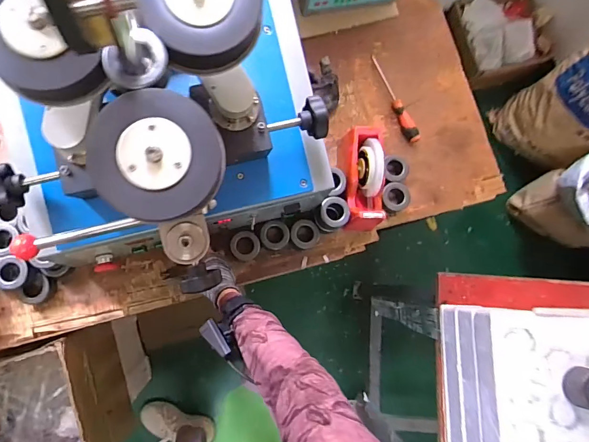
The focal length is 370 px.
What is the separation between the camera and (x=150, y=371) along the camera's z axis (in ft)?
3.996

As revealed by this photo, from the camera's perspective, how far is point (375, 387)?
120.0 cm

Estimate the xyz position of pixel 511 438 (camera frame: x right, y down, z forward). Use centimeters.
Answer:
(33.4, 33.7, 61.9)

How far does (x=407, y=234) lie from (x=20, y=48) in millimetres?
1380

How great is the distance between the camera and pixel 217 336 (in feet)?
1.824

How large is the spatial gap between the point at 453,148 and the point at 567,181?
692 millimetres

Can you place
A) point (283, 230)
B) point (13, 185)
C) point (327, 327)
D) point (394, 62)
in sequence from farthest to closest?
1. point (327, 327)
2. point (394, 62)
3. point (283, 230)
4. point (13, 185)

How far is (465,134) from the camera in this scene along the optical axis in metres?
0.893

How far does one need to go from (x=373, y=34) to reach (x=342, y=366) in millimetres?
1085

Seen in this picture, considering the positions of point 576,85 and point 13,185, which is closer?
point 13,185

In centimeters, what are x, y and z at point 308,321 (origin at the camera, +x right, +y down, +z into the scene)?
(4.9, 36.8, 138.6)

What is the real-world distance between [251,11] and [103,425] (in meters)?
0.853

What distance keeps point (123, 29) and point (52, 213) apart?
0.345 m

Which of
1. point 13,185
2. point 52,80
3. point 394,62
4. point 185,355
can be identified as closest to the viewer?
point 52,80

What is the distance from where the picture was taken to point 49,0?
260 millimetres

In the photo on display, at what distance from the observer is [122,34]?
34.0cm

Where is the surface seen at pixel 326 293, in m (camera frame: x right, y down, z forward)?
(0.114, 0.274, 1.428)

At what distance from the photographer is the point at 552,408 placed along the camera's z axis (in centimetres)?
63.8

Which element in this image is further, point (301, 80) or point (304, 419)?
point (301, 80)

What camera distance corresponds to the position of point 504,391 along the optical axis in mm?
631

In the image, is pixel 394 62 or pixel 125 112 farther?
pixel 394 62

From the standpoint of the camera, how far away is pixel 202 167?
375 millimetres

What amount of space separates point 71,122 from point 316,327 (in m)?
1.135
